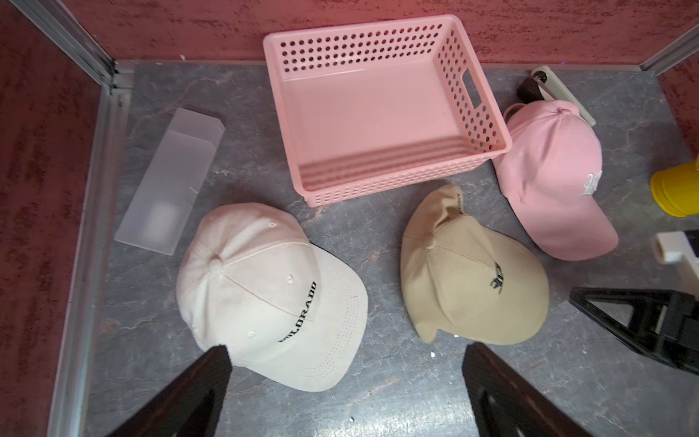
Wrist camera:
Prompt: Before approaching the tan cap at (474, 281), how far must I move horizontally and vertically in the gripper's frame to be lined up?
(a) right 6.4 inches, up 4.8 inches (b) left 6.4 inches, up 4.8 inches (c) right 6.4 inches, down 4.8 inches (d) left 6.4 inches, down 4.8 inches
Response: (c)

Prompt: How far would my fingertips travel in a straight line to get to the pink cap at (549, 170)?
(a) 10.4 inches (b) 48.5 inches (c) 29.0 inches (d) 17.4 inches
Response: (d)

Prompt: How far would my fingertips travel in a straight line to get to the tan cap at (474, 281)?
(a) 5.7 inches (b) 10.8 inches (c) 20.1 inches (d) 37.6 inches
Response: (b)

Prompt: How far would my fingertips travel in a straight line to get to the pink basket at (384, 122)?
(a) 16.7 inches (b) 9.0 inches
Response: (a)

